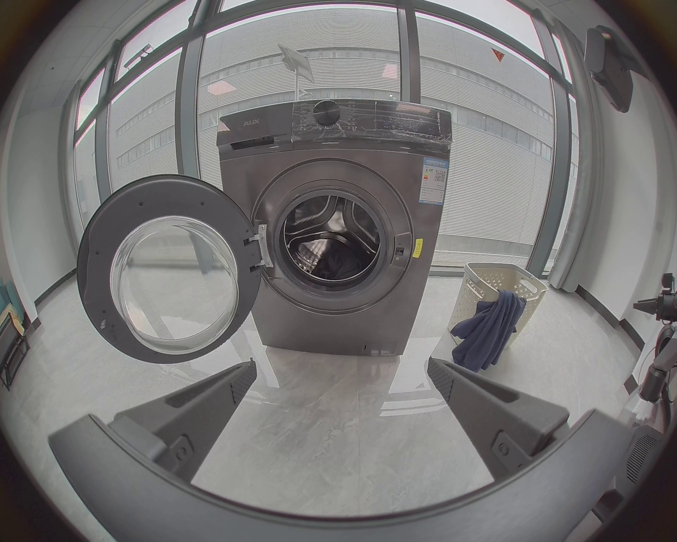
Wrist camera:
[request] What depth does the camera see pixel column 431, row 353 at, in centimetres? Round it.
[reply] Maybe 71 centimetres.
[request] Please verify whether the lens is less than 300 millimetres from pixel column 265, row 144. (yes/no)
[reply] no
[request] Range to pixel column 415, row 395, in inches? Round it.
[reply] Approximately 22 inches.
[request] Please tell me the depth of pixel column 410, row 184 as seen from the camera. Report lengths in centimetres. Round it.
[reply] 40 centimetres from the camera.
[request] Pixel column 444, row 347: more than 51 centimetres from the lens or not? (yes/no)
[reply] yes
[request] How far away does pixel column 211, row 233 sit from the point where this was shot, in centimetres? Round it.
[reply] That's 36 centimetres.
